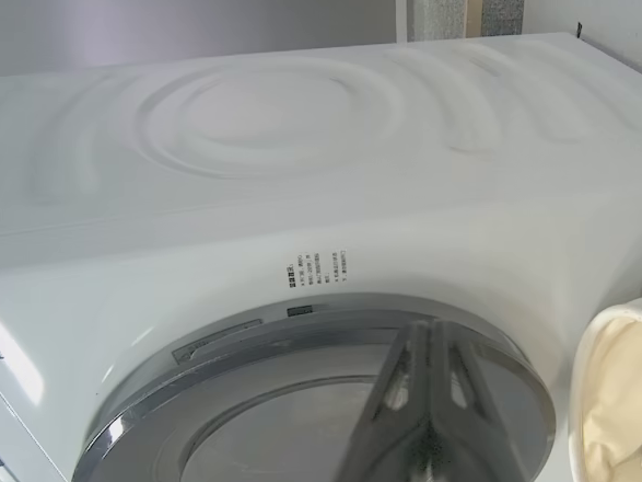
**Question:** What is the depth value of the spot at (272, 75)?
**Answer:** approx. 654 mm

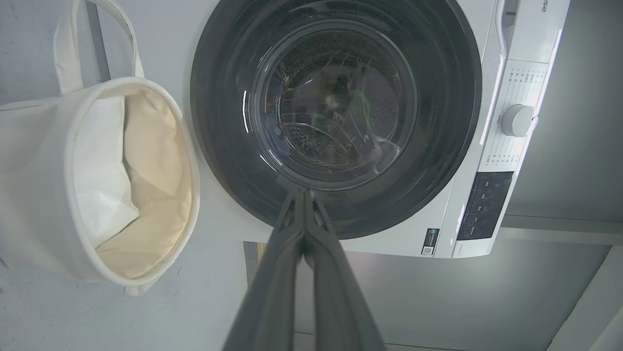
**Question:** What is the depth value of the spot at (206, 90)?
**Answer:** approx. 404 mm

